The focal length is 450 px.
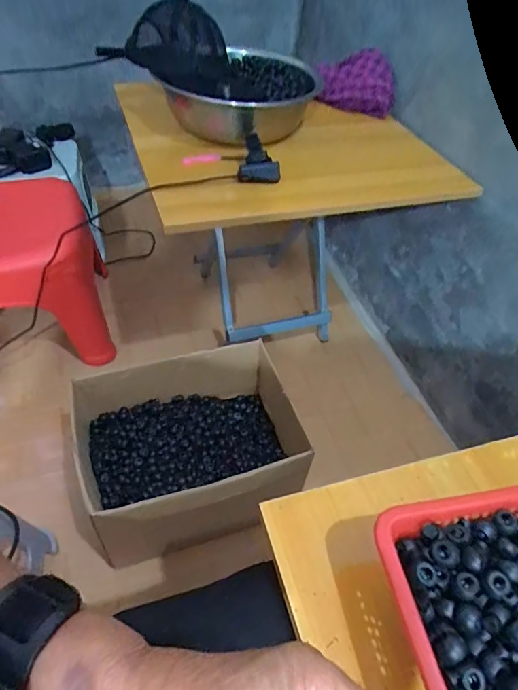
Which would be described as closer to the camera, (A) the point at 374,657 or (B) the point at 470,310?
(A) the point at 374,657

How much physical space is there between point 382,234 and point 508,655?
108.8 centimetres

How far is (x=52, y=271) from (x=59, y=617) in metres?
0.90

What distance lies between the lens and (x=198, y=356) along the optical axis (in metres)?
0.86

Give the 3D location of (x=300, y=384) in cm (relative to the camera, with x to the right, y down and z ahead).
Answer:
(10.2, 9.8, 111.3)

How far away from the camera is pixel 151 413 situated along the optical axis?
0.85 m

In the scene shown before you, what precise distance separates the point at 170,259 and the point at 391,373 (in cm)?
77.1

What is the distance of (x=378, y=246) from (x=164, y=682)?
1.20 metres

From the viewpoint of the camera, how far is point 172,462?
0.77 m

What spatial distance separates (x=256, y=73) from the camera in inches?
38.51

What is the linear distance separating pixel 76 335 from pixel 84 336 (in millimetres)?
21

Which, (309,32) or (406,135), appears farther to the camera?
(309,32)

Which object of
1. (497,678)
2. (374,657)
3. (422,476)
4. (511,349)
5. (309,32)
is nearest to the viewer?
(497,678)

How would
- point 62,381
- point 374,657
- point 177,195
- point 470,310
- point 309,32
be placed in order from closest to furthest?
point 374,657, point 177,195, point 470,310, point 62,381, point 309,32

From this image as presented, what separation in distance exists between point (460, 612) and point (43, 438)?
89.6 centimetres

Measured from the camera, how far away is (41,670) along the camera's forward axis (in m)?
0.19

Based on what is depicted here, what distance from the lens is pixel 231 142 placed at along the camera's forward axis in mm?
903

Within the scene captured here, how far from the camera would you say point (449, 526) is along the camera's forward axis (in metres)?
0.34

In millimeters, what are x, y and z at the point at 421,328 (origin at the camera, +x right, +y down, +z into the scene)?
(407, -42, 1123)

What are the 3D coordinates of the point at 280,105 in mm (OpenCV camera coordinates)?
(40, -453, 850)

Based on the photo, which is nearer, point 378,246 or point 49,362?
point 49,362

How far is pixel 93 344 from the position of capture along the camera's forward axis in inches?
48.24

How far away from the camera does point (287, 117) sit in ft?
2.92
